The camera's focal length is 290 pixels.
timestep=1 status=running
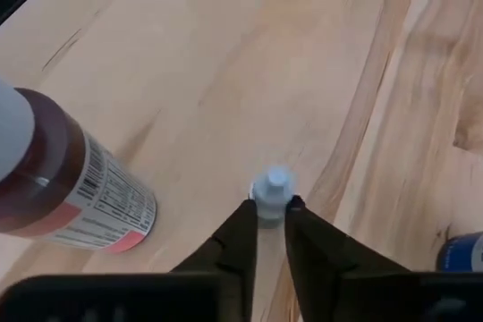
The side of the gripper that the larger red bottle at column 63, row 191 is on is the left.
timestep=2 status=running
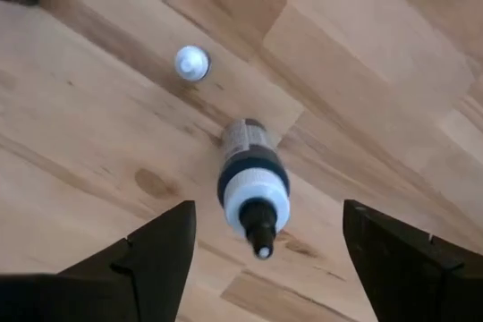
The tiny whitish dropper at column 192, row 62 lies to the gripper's left.
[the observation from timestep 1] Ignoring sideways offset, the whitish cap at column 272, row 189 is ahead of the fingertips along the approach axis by 6mm.
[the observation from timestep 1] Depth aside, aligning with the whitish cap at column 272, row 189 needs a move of 0mm to the left and 6mm up.
